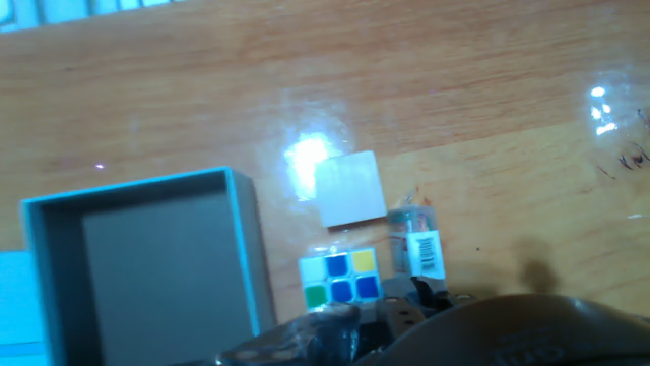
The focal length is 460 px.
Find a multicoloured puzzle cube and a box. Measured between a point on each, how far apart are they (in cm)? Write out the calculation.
Multicoloured puzzle cube: pixel (339, 276), depth ≈ 32.9 cm
Box: pixel (145, 245), depth ≈ 38.6 cm
Gap in the image plane ≈ 16.2 cm
Depth gap = 38.6 - 32.9 = 5.7 cm
Distance = sqrt(gap in the image plane^2 + depth gap^2) = sqrt(16.2^2 + 5.7^2) = 17.2 cm
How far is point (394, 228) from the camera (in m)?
0.364
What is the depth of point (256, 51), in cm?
39.6
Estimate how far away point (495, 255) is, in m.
0.383
